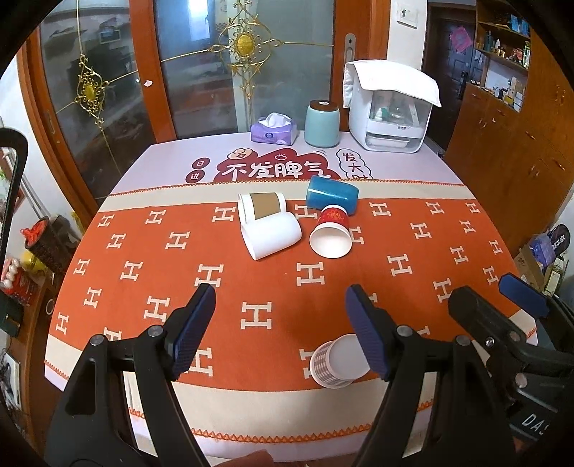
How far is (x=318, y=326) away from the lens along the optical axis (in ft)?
1.010

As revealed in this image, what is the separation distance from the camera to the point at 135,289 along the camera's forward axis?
33.8cm

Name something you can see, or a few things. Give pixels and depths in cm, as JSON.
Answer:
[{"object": "brown-sleeved cup", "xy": [260, 206], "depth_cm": 40.1}, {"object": "desk", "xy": [412, 216], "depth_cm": 46.1}, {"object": "red cup", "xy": [330, 232], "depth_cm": 36.5}, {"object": "blue cup", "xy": [332, 196], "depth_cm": 43.1}, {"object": "white cup", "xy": [270, 235], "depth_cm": 36.7}]

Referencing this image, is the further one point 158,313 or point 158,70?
point 158,70

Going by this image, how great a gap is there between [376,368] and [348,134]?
2.693 feet

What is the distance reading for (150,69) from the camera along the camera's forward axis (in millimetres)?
525

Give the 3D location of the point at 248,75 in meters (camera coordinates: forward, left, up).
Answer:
(0.633, 0.116, 0.525)

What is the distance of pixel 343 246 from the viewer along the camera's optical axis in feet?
1.219

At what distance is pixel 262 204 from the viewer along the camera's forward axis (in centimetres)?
40.3

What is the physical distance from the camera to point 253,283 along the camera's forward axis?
1.176ft

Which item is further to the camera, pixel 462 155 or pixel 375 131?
pixel 462 155

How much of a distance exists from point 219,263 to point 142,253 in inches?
7.06

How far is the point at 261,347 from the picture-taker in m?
0.286

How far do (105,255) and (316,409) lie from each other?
515mm

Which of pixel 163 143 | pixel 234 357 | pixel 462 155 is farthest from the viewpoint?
pixel 462 155

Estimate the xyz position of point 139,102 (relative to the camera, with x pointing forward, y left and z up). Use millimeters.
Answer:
(658, 583, 508)

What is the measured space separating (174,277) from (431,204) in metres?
0.629

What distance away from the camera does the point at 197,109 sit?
2.319ft
